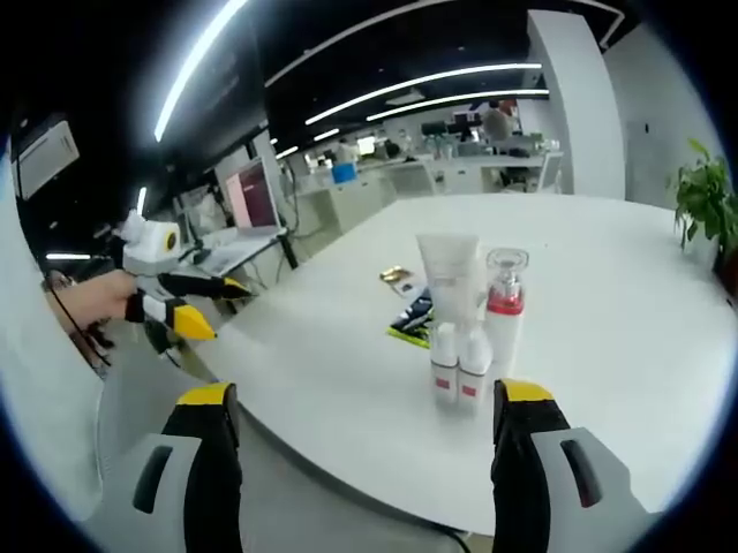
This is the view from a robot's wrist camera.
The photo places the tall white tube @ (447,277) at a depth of 0.22 m.
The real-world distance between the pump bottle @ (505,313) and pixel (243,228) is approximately 0.92 m.
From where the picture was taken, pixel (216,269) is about 0.61 m away.
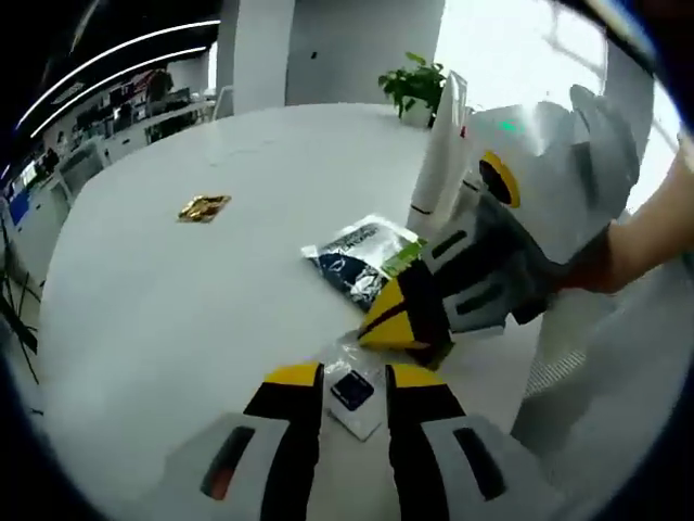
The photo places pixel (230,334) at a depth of 0.15 m.
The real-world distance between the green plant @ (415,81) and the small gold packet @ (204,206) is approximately 0.93 m.
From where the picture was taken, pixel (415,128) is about 0.79 m away.
